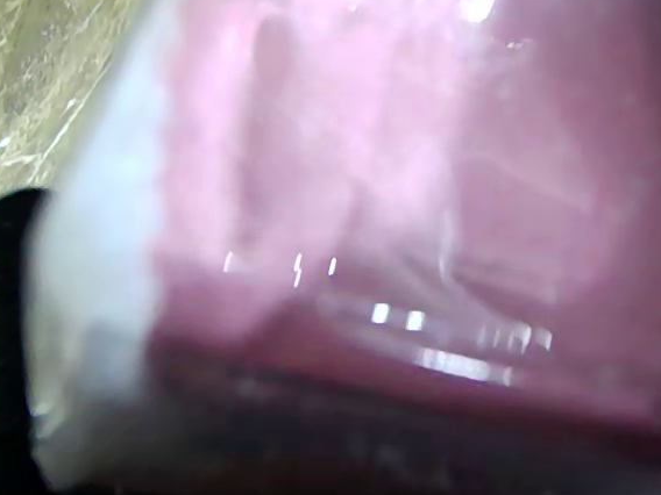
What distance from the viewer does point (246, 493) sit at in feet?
0.213

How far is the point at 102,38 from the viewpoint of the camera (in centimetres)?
43.1

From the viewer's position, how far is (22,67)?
0.367 m

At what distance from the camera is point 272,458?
0.065m

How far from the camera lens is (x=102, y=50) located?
0.441 meters

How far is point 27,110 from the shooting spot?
39.4 cm

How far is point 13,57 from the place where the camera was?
35.5cm

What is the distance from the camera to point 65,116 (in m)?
0.442

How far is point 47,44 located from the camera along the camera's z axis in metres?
0.377
